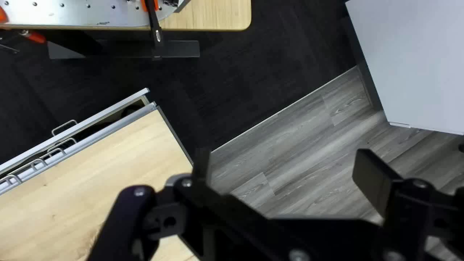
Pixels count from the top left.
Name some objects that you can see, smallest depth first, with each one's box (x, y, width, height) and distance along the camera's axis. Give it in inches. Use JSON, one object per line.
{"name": "orange handled tool", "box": [0, 7, 8, 16], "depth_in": 17.9}
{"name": "white cabinet", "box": [346, 0, 118, 134], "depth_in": 50.5}

